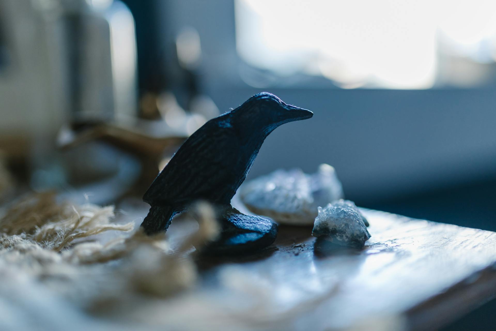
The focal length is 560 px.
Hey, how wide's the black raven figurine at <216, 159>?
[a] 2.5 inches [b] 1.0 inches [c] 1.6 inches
[c]
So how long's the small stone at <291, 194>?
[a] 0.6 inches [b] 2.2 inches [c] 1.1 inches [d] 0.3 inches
[b]
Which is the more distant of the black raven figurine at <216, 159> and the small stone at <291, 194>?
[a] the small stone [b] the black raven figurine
[a]
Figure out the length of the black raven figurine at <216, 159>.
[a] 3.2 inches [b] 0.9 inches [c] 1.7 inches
[a]
